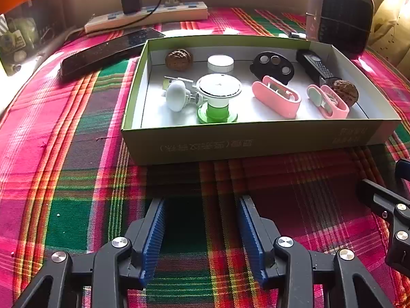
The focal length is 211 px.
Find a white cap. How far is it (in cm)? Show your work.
Position in the image: (220, 63)
Edges: (207, 63), (233, 63)
Apparent size = 233 - 207 = 26 px
Actual size ≈ 2.6 cm
Distance = focal length * actual size / apparent size = 211 * 2.6 / 26 = 21.1 cm
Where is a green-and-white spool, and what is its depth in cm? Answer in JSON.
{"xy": [218, 97], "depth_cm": 14.2}
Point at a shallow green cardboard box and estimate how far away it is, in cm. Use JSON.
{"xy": [256, 144], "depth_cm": 13.6}
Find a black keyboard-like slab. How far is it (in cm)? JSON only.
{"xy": [109, 52], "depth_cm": 25.1}
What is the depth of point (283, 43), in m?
0.224
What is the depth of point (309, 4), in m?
0.244
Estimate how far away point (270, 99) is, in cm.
17.9
